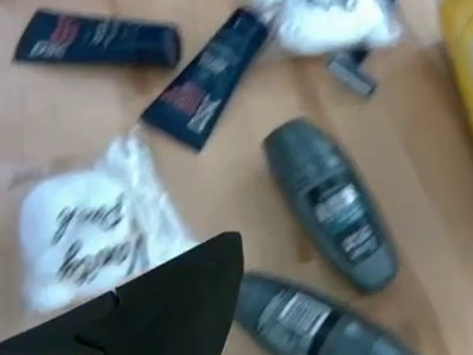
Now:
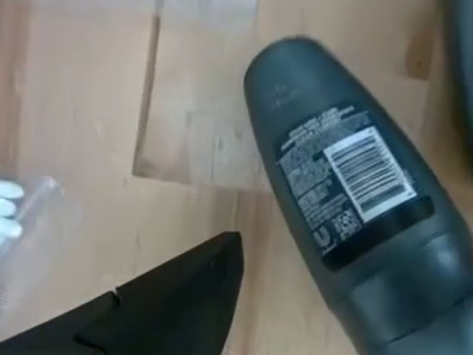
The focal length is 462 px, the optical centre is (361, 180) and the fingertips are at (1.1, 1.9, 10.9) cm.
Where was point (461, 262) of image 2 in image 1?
[363, 330]
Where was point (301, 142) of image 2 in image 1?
[266, 320]
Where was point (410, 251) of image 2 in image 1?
[338, 338]
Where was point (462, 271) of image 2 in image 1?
[366, 334]
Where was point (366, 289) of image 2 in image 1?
out of view
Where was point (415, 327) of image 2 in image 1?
out of view
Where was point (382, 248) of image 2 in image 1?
[325, 344]
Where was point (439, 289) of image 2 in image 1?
[360, 348]
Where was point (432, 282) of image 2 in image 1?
[355, 345]
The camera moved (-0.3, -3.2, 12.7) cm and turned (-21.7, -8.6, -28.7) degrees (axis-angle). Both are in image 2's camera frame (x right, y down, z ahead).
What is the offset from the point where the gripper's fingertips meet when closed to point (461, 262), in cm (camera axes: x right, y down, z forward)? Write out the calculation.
Match in image 1: (363, 330)
Lens distortion: small
With the camera's turn undone = (363, 330) rotated by (21.7, 8.6, 28.7) degrees = (402, 157)
Parallax in y = 157 - 262 = -105 px
Pixels from centre = 157 - 180 = -23 px
Depth = (focal length · move down - pixels from centre · move ahead) / parallax = (462 · (-3.2) - (-23) · 12.7) / (-105) = (-1478.4 - (-292.1)) / (-105) = -1186.3 / (-105) = 11.3 cm
Right of the camera = (x - centre x) · depth / focal length = (461 - 361) · 11.3 / 462 = 2.4 cm
Down from the camera = (y - centre y) · depth / focal length = (262 - 180) · 11.3 / 462 = 2.0 cm
Offset = (right, down, depth) - fingertips = (2.4, 2.0, 11.3) - (1.1, 1.9, 10.9) = (1.3, 0.1, 0.4) cm
Is that point where the fingertips would close? yes
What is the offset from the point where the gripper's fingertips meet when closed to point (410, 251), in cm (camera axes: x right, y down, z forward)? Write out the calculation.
Match in image 1: (338, 338)
Lens distortion: small
With the camera's turn undone = (338, 338) rotated by (21.7, 8.6, 28.7) degrees = (378, 152)
Parallax in y = 152 - 251 = -99 px
Pixels from centre = 152 - 180 = -28 px
Depth = (focal length · move down - pixels from centre · move ahead) / parallax = (462 · (-3.2) - (-28) · 12.7) / (-99) = (-1478.4 - (-355.6)) / (-99) = -1122.8 / (-99) = 11.3 cm
Right of the camera = (x - centre x) · depth / focal length = (410 - 361) · 11.3 / 462 = 1.2 cm
Down from the camera = (y - centre y) · depth / focal length = (251 - 180) · 11.3 / 462 = 1.7 cm
Offset = (right, down, depth) - fingertips = (1.2, 1.7, 11.3) - (1.1, 1.9, 10.9) = (0.1, -0.2, 0.4) cm
Is that point where the fingertips would close? yes
